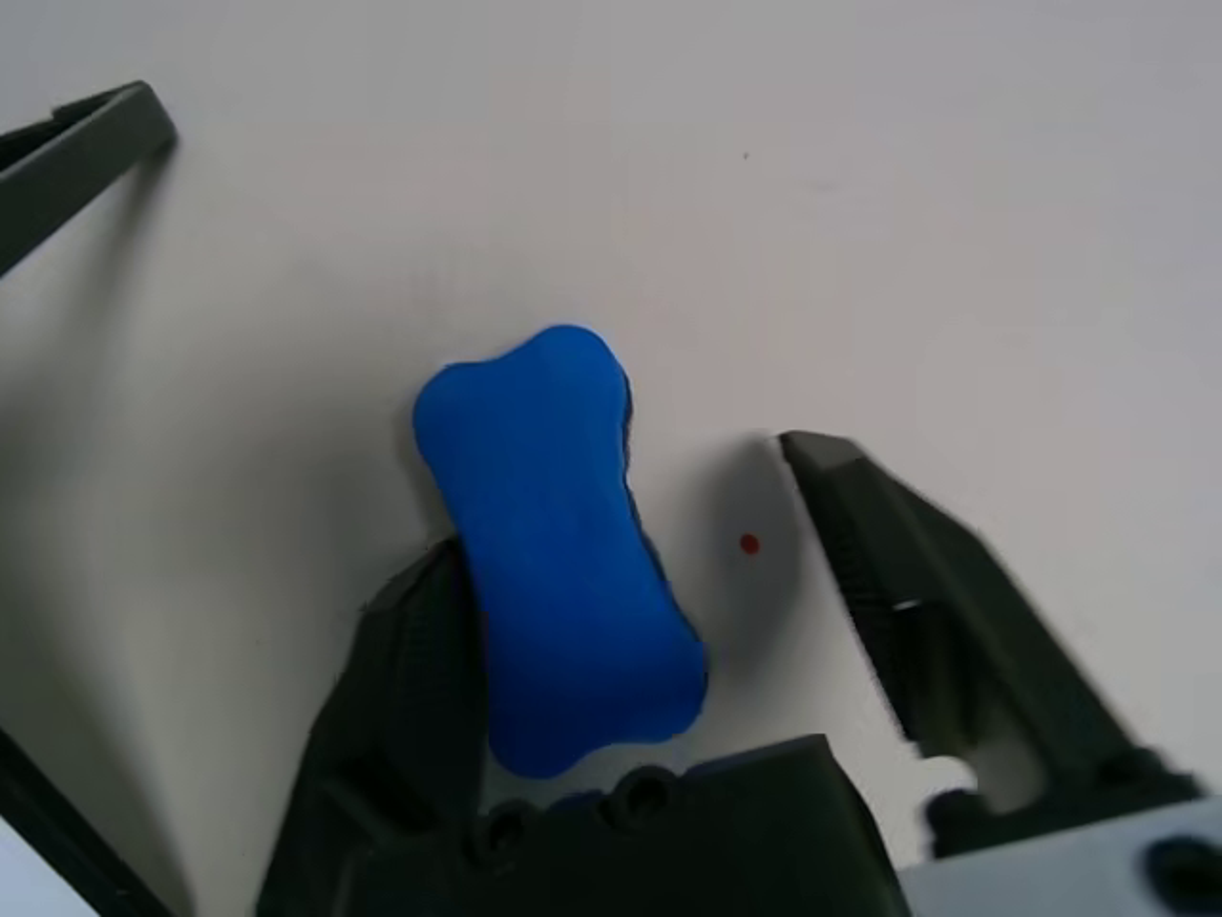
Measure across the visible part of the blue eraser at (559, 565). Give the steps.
Actual size ≈ 7.1 cm
Endpoints: (500, 355), (610, 743)
Size in pixels = √((610 - 500)² + (743 - 355)²) = 403 px
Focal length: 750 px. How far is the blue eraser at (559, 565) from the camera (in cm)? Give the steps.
Distance = focal length × actual size / size in pixels = 750 × 7.1 / 403 = 13.2 cm
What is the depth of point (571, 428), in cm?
13.0
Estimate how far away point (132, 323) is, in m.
0.14
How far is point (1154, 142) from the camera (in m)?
0.14
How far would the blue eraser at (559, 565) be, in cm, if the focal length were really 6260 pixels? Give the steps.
Distance = focal length × actual size / size in pixels = 6260 × 7.1 / 403 = 110.3 cm
